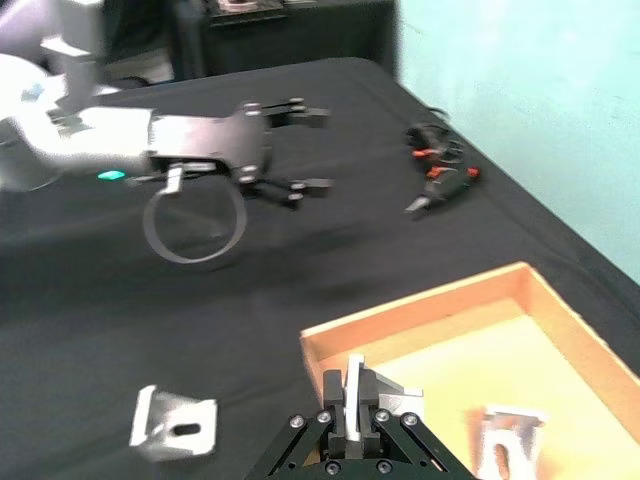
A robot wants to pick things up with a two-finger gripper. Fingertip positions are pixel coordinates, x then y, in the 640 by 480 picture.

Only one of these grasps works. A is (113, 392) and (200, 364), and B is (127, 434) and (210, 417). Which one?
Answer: B

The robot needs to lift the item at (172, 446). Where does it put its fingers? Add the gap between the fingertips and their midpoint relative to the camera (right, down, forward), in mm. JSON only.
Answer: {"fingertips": [[120, 415], [223, 446]], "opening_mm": 78, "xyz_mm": [-101, 129, 265]}

